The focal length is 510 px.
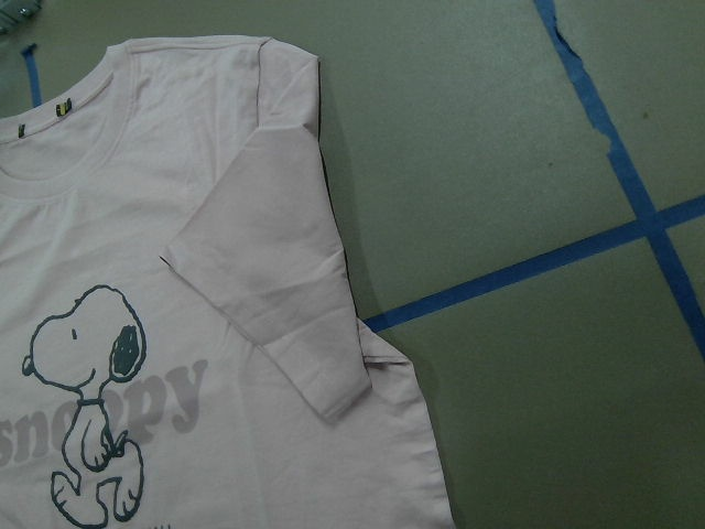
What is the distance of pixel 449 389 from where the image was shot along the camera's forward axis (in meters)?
0.289

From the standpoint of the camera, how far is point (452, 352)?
0.292m

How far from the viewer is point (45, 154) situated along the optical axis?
0.431 metres

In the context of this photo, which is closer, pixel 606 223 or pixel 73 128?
pixel 606 223

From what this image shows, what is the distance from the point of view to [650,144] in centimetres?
27.5

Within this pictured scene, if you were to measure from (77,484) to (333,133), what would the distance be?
308mm

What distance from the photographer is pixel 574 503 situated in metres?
0.260

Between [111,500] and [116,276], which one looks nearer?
[111,500]

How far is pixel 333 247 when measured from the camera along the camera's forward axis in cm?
31.9

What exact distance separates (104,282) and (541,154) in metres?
0.322

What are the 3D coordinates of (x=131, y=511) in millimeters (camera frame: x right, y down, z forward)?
(-151, 169, 344)

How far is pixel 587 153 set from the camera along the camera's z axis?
0.285 meters

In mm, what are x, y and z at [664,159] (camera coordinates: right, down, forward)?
(166, -55, 271)

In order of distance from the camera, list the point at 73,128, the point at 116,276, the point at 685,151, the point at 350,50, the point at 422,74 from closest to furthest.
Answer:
1. the point at 685,151
2. the point at 422,74
3. the point at 350,50
4. the point at 116,276
5. the point at 73,128

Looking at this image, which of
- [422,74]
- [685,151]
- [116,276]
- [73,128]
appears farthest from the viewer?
[73,128]

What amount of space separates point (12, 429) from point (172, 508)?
0.160m

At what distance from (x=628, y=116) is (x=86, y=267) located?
0.386 m

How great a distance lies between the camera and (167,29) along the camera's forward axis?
1.340 feet

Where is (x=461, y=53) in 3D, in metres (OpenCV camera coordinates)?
(0.067, -0.132, 0.321)

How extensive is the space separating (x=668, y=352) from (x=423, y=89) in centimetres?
20.5

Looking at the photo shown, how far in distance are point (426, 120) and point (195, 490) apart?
0.282 metres

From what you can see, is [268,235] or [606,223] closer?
[606,223]

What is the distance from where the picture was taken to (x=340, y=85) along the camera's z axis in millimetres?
346
